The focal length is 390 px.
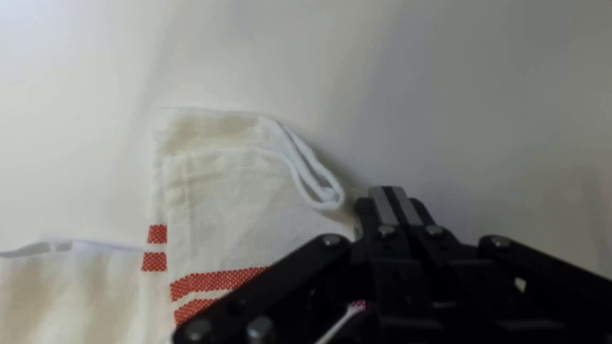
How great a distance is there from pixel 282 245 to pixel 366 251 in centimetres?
10.1

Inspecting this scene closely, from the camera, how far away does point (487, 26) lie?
0.728ft

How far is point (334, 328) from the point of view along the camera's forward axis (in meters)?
0.12

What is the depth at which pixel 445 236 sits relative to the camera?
0.12 m

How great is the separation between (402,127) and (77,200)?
0.18m

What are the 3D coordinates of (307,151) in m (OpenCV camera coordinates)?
(0.001, -0.011, 0.215)

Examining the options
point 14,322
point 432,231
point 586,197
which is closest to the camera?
point 432,231

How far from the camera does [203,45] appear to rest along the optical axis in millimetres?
216

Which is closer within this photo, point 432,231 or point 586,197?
point 432,231

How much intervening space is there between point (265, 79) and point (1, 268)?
0.17 meters

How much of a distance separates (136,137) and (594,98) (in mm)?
264

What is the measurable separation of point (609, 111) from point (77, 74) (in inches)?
11.97

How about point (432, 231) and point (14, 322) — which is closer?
point (432, 231)

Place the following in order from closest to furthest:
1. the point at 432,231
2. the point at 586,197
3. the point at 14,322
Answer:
the point at 432,231
the point at 14,322
the point at 586,197

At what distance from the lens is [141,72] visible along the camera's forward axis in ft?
0.71

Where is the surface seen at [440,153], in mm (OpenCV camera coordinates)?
(78, -11, 223)

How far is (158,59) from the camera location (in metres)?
0.21

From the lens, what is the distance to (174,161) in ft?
0.71

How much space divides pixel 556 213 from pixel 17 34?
1.046 ft

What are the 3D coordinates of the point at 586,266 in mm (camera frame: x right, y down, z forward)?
(168, 57, 229)

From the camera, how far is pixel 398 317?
83mm

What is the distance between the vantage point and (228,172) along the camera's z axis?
8.55 inches
